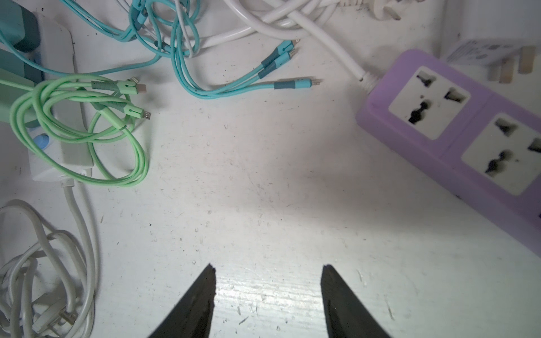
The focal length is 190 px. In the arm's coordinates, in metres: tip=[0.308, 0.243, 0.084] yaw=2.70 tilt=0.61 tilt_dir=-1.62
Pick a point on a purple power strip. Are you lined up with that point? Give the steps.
Purple power strip: pixel (483, 197)
Spot straight below the gripper: (289, 236)
Error right in the picture ~ 0.123 m
Error up in the picture ~ 0.034 m
Picture right, in the arm's axes = (cos(yaw), sin(yaw)) = (cos(2.70), sin(2.70)) = (-0.904, 0.427)
Picture up, in the arm's axes = (-sin(yaw), cos(yaw)) = (-0.427, -0.904)
Move = error right * picture right + error up * picture up = 0.123 * (-0.904, 0.427) + 0.034 * (-0.427, -0.904) = (-0.126, 0.022) m
Target = tip + move = (0.308, 0.243) + (-0.126, 0.022) = (0.182, 0.265) m
Length of the move = sqrt((-0.126)**2 + 0.022**2) = 0.128 m
Lined up (within 0.02 m)? 0.128 >= 0.02, so no
